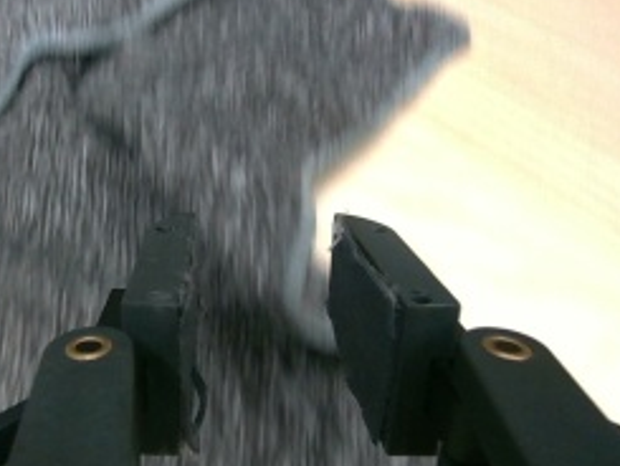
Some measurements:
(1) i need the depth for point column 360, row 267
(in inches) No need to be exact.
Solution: approximately 4 inches
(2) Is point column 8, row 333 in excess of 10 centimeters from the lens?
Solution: yep
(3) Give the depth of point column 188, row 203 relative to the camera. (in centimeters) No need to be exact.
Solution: approximately 16 centimeters
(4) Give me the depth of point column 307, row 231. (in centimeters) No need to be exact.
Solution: approximately 17 centimeters
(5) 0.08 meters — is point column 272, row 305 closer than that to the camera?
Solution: nope
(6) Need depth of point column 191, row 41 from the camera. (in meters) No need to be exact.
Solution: approximately 0.20 meters
